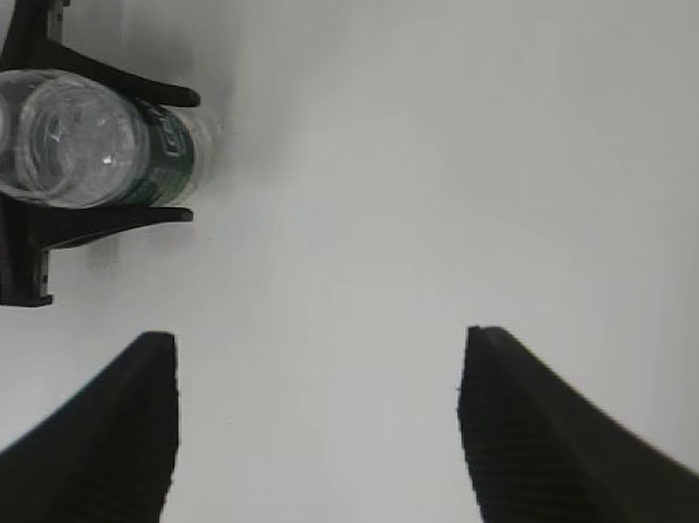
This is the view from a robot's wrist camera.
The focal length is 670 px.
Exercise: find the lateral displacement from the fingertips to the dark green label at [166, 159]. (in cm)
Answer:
left: 6.3 centimeters
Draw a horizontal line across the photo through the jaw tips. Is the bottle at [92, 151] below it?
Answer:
no
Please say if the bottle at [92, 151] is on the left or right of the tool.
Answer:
left
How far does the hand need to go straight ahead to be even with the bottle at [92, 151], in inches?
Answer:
5.5 inches
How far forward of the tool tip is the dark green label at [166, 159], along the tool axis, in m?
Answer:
0.179 meters
